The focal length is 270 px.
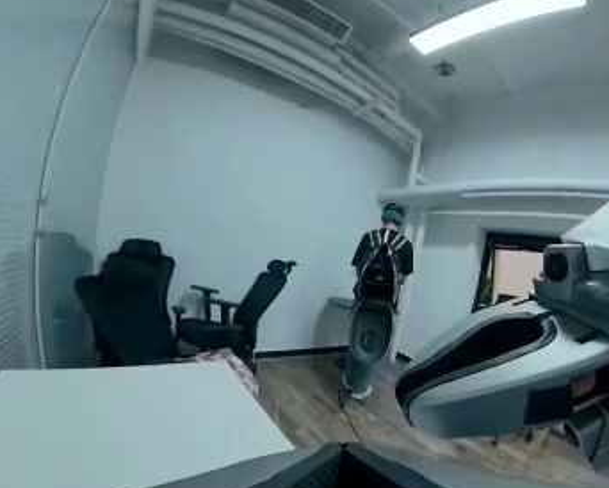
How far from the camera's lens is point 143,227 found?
6.798 feet

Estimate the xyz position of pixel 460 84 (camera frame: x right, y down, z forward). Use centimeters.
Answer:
(164.0, -187.5, 262.0)

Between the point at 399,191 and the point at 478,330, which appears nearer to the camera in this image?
the point at 478,330

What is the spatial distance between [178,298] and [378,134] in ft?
9.483

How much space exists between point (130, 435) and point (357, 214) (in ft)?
9.924

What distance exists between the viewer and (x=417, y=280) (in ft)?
10.076

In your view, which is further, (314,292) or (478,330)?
(314,292)

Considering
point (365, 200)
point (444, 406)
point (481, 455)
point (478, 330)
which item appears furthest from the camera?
point (365, 200)

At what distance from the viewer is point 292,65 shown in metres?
2.313

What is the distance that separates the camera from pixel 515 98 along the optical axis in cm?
233.7

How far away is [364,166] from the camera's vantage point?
318.0 cm

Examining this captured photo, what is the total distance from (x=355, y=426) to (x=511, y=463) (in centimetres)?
116.2

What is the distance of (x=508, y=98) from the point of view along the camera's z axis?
7.892ft

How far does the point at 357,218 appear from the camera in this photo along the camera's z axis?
3152mm

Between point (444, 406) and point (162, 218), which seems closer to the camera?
point (444, 406)

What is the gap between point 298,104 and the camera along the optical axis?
2768mm

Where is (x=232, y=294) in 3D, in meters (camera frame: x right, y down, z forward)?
(-0.677, 0.454, 2.446)

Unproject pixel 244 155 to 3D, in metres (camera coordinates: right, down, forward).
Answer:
(-0.548, -0.818, 2.511)

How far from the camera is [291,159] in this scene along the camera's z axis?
2.735 meters

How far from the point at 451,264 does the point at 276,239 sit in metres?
1.955

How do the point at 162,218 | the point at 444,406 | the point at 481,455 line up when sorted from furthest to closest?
the point at 162,218
the point at 481,455
the point at 444,406

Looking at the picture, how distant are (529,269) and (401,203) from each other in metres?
1.670

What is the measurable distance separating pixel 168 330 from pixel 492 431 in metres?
1.636
